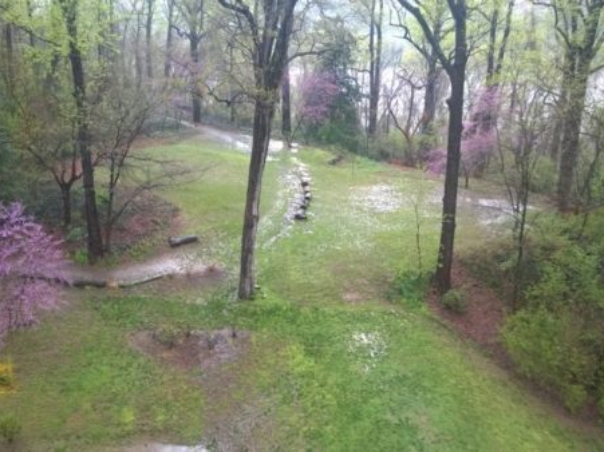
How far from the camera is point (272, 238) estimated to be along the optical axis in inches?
692

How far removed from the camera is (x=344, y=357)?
473 inches

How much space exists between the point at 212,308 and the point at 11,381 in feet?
16.0

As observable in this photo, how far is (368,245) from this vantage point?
17.6 metres

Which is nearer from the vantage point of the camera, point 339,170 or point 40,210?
point 40,210

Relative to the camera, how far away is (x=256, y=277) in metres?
15.1

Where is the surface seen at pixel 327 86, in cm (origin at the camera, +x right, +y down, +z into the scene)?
(138, -771, 2929)

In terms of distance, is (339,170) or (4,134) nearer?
(4,134)

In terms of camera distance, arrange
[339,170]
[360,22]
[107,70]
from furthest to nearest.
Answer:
[360,22] > [339,170] > [107,70]

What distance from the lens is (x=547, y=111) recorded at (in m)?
15.0

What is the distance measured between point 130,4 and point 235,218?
23513 millimetres

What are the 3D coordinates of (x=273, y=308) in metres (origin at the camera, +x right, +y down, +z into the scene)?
(-0.73, 2.11, 13.51)

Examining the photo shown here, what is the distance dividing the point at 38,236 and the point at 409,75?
2626 cm

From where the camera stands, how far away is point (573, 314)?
12.5 metres

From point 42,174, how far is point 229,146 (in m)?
13.3

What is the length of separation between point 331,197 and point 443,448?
13.4 meters

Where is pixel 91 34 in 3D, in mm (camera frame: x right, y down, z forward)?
(-5380, -4919, 13206)

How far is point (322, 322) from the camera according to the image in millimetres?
13125

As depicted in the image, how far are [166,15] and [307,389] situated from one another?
28847 millimetres

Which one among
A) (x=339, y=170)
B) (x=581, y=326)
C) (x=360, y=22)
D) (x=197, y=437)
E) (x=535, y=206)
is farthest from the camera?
(x=360, y=22)

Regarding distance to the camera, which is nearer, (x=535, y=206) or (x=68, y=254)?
(x=68, y=254)

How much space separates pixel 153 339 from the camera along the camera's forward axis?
12221 millimetres

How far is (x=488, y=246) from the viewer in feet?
54.5
